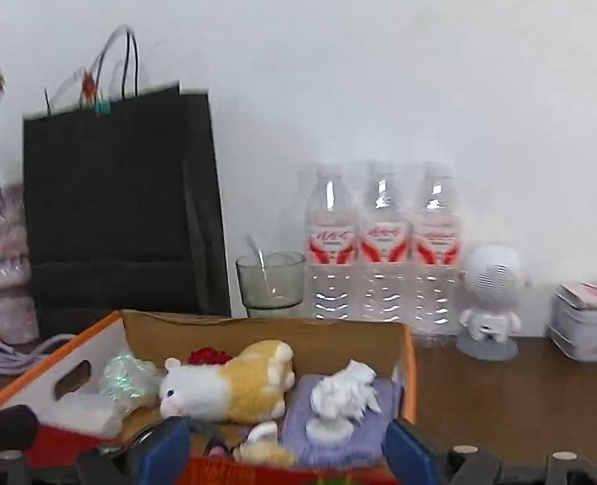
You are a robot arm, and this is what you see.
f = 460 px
Operator: camera to point (x=186, y=34) longer than camera to point (x=136, y=369)?
Options: Yes | No
Robot: Yes
Operator: Please give distance of point (x=235, y=381) from point (x=203, y=182).
Options: 0.141 meters | 0.253 meters | 0.455 meters
Robot: 0.253 meters
Operator: Could you tell me how far apart point (x=186, y=34) and point (x=136, y=369) really are?
Options: 0.429 meters | 0.238 meters
Robot: 0.429 meters
Operator: Estimate the camera's range to point (x=91, y=211).
Options: 1.084 meters | 4.896 meters | 2.304 meters | 0.510 meters
Robot: 0.510 meters
Operator: Looking at this photo, what's the depth of point (x=213, y=59)?
Options: 0.122 meters | 0.261 meters | 0.557 meters
Robot: 0.557 meters
